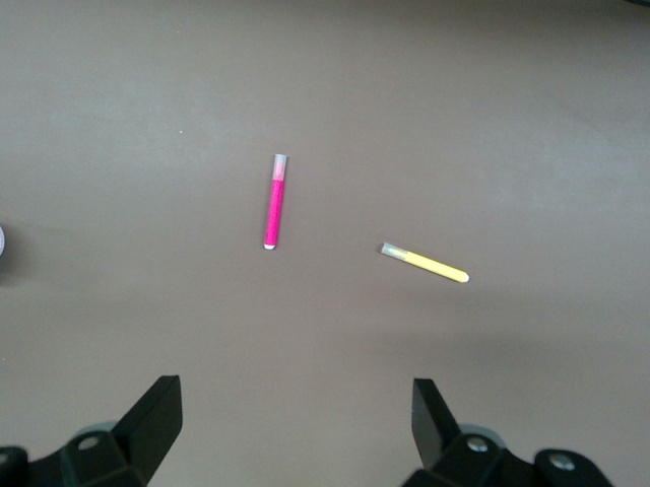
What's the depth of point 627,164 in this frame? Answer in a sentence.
The camera depth at point 627,164 is 21.9 inches.
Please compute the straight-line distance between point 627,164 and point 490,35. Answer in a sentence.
Measured point to point, point 627,164 and point 490,35 are 10.6 inches apart.
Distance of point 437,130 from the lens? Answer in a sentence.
From the viewpoint of this photo, point 437,130 is 21.6 inches away.
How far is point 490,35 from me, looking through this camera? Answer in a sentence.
The distance between the lens and point 490,35 is 21.0 inches.
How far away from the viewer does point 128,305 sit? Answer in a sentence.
Point 128,305 lies at roughly 22.6 inches from the camera.
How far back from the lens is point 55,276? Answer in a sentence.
The camera depth at point 55,276 is 22.4 inches.
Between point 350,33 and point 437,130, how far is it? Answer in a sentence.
The distance from point 437,130 to point 350,33 is 7.0 inches.
